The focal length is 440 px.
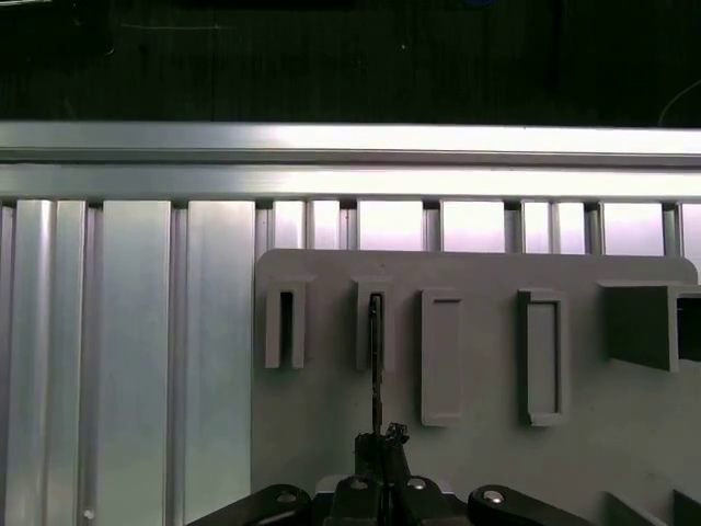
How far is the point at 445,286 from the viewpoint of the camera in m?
0.198

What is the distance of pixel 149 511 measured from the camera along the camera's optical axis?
7.67 inches

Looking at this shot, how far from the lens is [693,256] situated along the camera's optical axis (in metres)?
0.211

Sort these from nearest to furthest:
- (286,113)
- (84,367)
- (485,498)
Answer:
1. (485,498)
2. (84,367)
3. (286,113)

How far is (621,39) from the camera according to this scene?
107.5 cm

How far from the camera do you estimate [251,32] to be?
1.030 metres

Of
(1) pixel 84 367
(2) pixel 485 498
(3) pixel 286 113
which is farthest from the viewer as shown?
(3) pixel 286 113

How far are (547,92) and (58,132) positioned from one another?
1120 mm

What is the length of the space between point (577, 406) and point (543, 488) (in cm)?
4.0

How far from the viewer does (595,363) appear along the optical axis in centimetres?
20.0

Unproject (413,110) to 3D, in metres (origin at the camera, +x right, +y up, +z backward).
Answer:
(0.154, 0.380, -1.037)

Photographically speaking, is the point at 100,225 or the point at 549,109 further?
the point at 549,109

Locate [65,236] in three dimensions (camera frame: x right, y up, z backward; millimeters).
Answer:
(-132, 15, -199)

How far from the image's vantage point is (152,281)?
0.655 ft

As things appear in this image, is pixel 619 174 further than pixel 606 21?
No

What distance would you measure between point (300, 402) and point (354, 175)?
108 mm

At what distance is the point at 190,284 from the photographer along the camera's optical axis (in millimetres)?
201

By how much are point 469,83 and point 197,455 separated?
1.069m

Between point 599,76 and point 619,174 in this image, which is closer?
point 619,174

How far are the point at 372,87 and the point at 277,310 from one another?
97.7 cm

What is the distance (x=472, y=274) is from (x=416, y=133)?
0.072 meters

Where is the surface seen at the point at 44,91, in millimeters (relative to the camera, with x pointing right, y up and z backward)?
(-715, 417, -1007)

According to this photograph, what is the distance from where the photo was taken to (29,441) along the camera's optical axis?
0.638 ft
